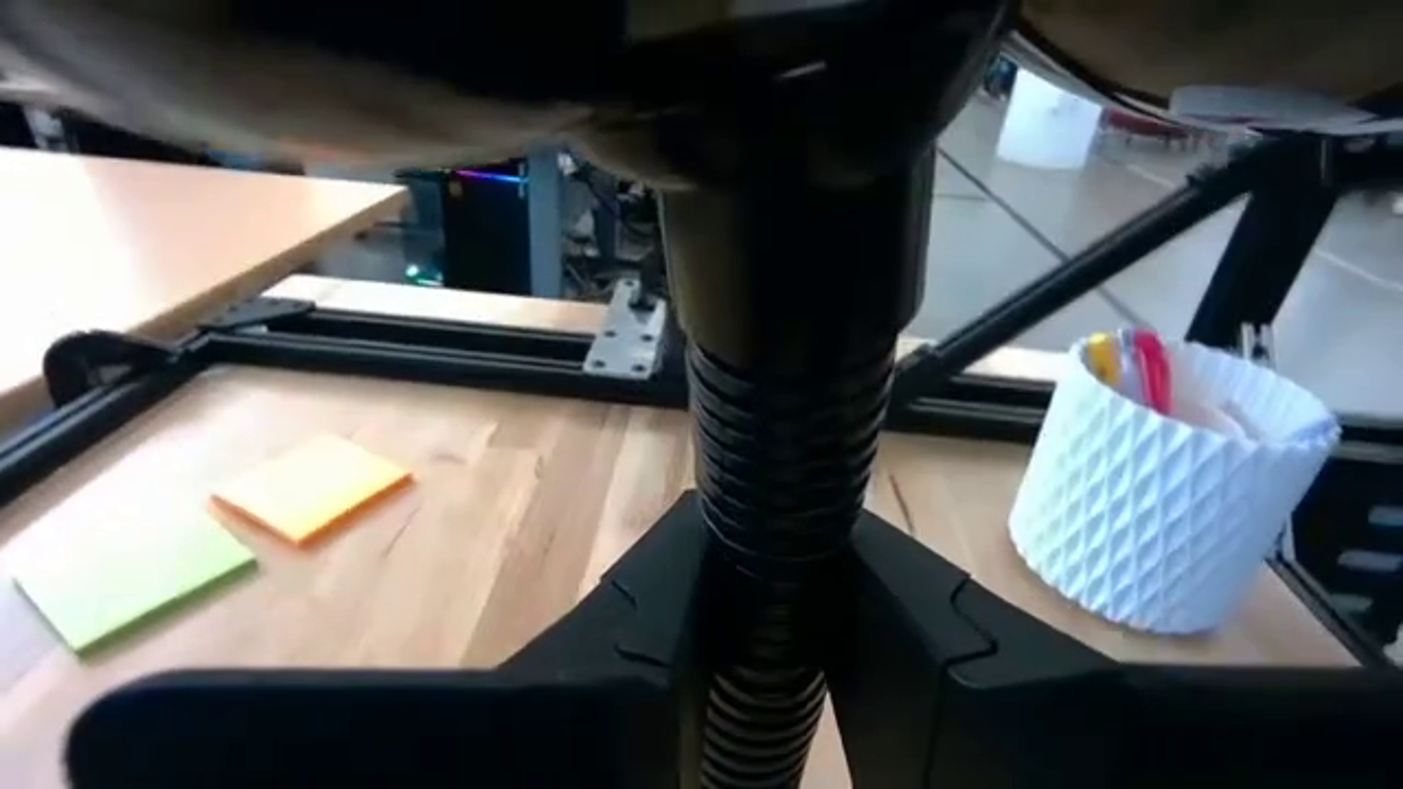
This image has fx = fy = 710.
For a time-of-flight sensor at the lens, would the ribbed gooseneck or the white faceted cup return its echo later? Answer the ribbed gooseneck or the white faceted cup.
the white faceted cup
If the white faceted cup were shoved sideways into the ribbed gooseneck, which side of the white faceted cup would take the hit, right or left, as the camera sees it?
left
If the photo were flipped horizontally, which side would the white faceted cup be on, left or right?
left
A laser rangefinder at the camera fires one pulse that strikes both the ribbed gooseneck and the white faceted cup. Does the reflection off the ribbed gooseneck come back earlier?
yes
